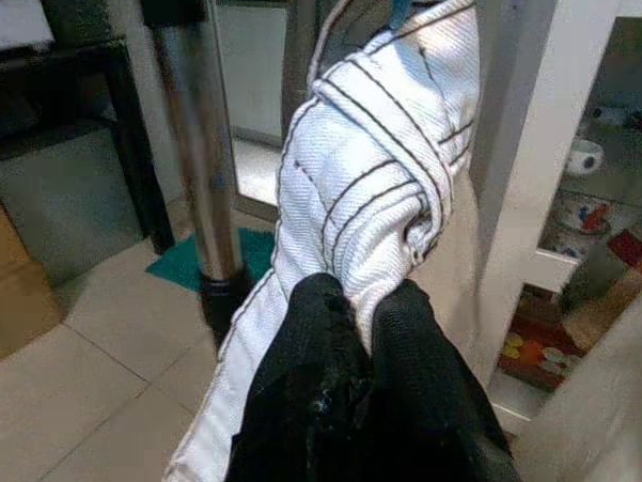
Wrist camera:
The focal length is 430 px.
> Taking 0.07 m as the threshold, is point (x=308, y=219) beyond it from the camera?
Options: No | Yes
Yes
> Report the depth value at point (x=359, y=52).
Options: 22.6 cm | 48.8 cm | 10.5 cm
10.5 cm
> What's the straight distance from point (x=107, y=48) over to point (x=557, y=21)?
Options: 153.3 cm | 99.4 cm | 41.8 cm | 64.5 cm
99.4 cm
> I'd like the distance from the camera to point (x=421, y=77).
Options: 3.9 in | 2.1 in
3.9 in
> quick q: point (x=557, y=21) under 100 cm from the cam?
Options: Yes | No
Yes
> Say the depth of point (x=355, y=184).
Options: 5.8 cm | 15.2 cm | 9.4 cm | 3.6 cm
9.4 cm
